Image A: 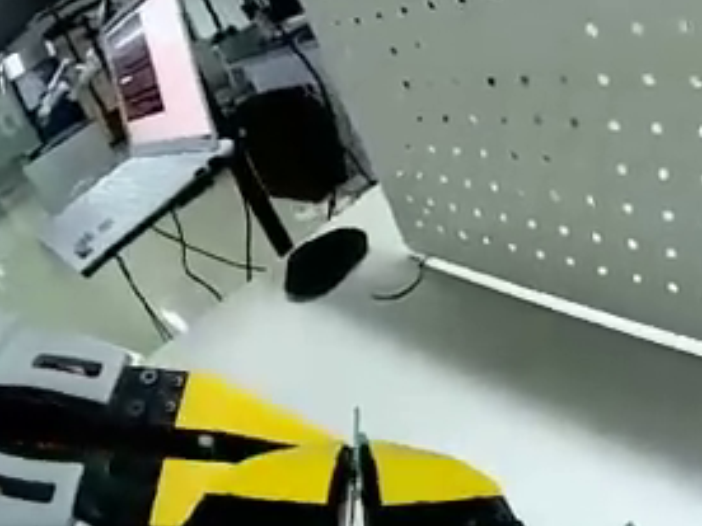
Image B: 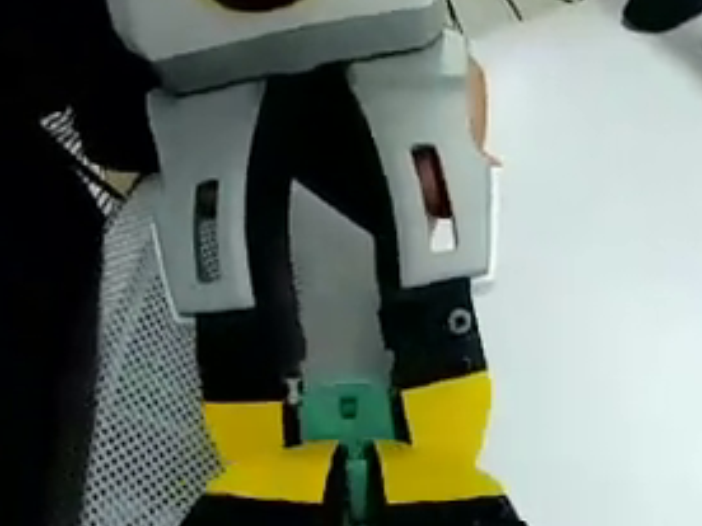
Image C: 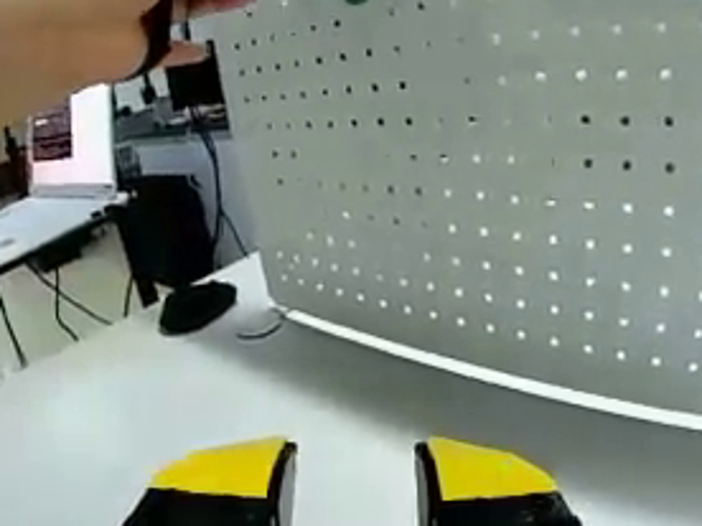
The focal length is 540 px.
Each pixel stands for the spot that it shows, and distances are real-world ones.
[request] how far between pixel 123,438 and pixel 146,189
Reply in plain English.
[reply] Somewhere around 2443 millimetres.
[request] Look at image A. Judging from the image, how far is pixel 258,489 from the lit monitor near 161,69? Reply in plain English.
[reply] About 734 millimetres apart.
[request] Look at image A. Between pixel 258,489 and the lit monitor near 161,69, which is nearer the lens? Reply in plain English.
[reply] Pixel 258,489 is closer to the camera.
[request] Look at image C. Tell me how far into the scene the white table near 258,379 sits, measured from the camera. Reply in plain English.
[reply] I'd say 470 millimetres.
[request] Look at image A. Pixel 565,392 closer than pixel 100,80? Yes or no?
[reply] yes
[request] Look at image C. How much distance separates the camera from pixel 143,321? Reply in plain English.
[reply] About 613 millimetres.
